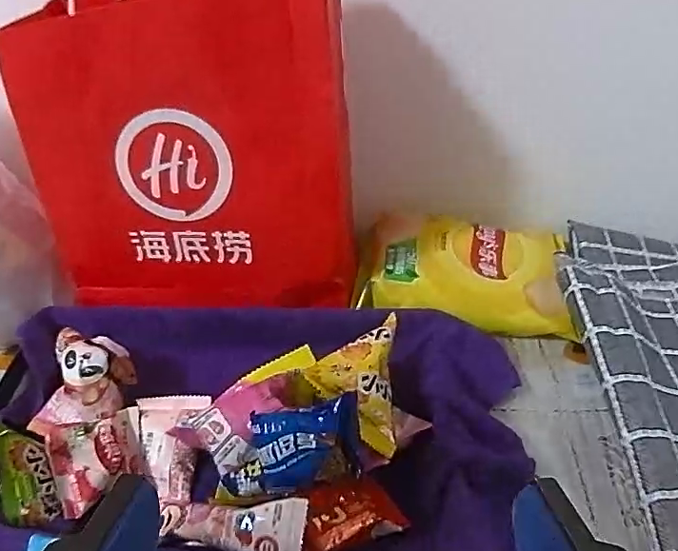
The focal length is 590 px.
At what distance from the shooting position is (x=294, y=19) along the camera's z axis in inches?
12.04

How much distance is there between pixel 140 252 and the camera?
1.385 ft

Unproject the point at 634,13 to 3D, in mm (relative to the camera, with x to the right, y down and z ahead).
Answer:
(242, -223, 408)

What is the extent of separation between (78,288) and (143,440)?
16.2 cm

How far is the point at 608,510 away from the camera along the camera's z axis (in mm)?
320

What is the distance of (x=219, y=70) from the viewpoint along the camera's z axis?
33.1cm

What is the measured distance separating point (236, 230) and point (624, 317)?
0.284m

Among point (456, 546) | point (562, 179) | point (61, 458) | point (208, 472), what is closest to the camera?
point (456, 546)

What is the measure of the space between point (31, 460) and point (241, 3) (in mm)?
290

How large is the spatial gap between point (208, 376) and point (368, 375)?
5.85 inches

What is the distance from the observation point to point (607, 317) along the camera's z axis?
1.277 feet

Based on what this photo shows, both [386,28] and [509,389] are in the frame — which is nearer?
[509,389]

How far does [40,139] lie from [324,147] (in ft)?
0.654

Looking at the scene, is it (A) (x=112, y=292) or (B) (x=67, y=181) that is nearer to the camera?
(B) (x=67, y=181)

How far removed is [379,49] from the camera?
445mm

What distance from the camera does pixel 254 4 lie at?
0.303 m

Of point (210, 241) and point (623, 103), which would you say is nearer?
point (210, 241)

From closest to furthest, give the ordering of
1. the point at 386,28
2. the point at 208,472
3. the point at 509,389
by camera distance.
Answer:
the point at 208,472 < the point at 509,389 < the point at 386,28

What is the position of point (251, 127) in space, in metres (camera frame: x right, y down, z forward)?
(-0.053, -0.092, 0.353)

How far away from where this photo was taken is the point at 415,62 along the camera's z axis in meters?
0.449

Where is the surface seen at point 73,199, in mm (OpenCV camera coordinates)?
(-193, -59, 396)

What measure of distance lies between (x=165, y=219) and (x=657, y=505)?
1.215 ft

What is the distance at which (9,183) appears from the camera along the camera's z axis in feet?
1.449
